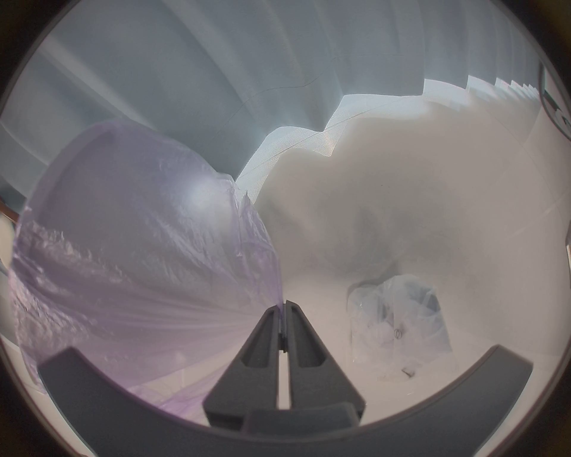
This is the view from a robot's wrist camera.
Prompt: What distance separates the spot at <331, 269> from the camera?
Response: 19.7 centimeters from the camera.

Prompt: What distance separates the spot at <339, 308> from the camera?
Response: 17.6 centimeters from the camera.

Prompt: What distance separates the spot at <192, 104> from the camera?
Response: 17.4 centimeters from the camera.

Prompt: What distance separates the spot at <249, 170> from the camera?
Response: 34.3 centimeters from the camera.

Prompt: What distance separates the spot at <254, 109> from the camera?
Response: 25.2 centimeters from the camera.

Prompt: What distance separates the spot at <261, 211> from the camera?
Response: 28.9 centimeters from the camera.

